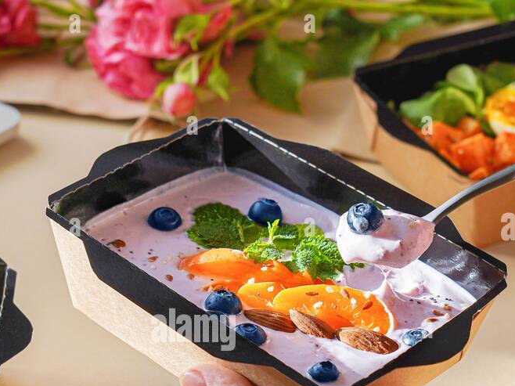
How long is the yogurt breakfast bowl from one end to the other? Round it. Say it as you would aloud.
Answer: Nineteen centimetres.
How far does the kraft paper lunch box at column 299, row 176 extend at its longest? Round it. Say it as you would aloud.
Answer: Nineteen centimetres.
